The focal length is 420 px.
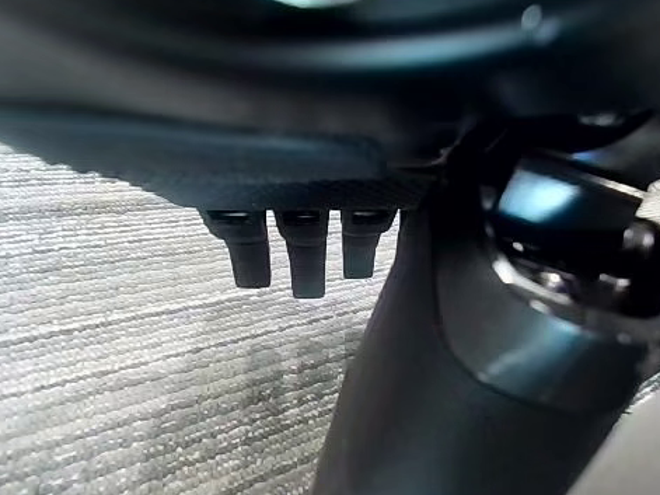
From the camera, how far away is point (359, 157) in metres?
0.06

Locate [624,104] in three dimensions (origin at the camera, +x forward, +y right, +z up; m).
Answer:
(0.052, 0.037, 0.018)

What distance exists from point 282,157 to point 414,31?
0.03 metres

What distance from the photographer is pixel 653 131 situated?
0.187ft

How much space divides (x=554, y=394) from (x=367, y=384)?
35 mm

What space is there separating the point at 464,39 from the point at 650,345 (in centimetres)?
4.4

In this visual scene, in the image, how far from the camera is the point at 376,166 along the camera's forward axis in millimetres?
65

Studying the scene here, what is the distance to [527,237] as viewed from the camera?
61 millimetres

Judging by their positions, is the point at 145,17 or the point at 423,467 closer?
the point at 145,17

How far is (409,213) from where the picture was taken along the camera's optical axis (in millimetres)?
81

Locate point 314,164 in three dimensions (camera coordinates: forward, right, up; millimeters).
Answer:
(65, -2, 12)

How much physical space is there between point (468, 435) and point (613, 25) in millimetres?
56

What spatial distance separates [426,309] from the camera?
63 millimetres

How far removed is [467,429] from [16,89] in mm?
76

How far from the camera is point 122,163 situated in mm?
70

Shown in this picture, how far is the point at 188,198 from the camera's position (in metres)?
0.09

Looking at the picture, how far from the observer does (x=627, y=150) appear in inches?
2.27

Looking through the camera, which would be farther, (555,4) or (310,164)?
(310,164)

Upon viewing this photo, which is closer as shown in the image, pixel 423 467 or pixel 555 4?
pixel 555 4

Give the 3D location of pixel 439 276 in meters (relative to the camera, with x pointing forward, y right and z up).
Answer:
(0.062, 0.016, -0.004)
